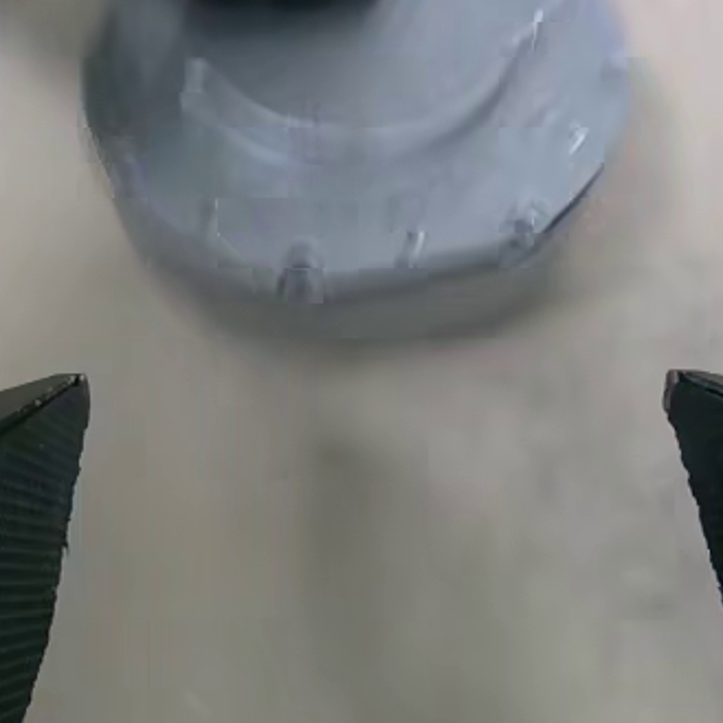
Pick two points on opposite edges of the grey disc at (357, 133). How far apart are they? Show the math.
Actual size: about 9.0 cm
Endpoints: (122, 216), (620, 41)
Size in pixels = sqrt((620 - 122)^2 + (216 - 41)^2) = 528 px
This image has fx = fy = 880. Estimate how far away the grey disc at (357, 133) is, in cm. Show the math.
Distance = focal length * actual size / size in pixels = 880 * 9.0 / 528 = 15.0 cm
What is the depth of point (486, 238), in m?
0.136
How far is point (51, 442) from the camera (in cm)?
8.8
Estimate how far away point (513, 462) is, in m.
0.145
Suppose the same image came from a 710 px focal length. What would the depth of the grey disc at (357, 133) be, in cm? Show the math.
Distance = focal length * actual size / size in pixels = 710 * 9.0 / 528 = 12.1 cm
